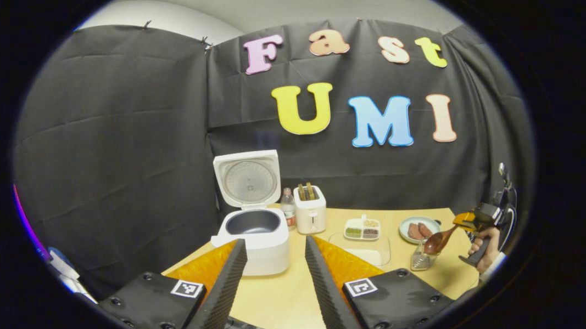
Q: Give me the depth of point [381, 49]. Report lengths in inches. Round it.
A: 29
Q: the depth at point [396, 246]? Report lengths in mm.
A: 528
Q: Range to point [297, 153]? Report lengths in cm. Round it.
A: 107
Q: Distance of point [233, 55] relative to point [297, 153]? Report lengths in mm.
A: 1025
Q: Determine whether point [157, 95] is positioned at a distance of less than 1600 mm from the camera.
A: yes
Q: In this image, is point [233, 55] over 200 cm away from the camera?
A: no
